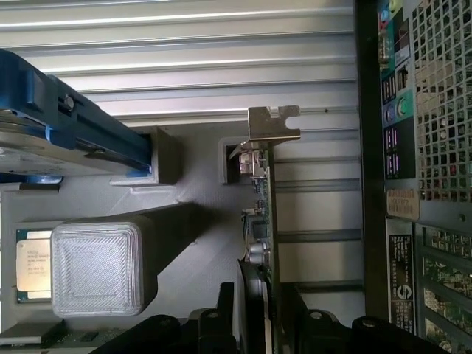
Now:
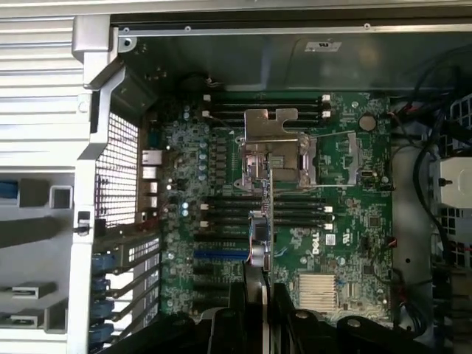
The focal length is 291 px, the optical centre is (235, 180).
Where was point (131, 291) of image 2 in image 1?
out of view
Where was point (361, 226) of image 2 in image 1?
out of view
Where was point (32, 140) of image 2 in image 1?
[143, 70]
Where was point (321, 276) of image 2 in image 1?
out of view
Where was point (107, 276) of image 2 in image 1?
out of view
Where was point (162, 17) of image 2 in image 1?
out of view
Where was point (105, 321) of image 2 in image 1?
out of view
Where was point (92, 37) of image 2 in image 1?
out of view
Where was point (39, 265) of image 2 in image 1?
[178, 288]
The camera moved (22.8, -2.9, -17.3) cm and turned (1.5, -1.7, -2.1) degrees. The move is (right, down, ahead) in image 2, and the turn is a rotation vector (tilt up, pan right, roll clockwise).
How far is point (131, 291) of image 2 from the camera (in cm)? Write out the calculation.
Same point in image 1: out of view, so can't triangulate
Estimated depth ~ 28.7 cm
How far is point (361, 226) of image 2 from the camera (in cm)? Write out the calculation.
Same point in image 1: out of view, so can't triangulate
Estimated depth ~ 35.5 cm
